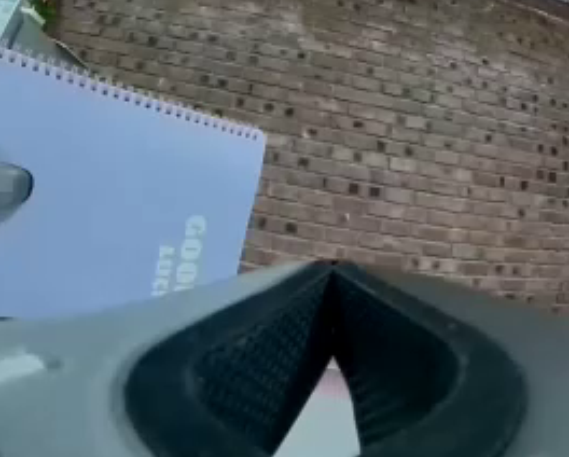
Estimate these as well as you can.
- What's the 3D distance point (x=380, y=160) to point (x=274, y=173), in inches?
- 15.4 inches
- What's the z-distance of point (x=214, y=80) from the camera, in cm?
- 113.8 centimetres
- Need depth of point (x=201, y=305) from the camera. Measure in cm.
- 8.9 centimetres
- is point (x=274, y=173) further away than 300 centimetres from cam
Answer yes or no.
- no
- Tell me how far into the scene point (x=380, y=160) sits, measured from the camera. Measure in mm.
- 1152 millimetres
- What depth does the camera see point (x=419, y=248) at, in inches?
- 46.1 inches
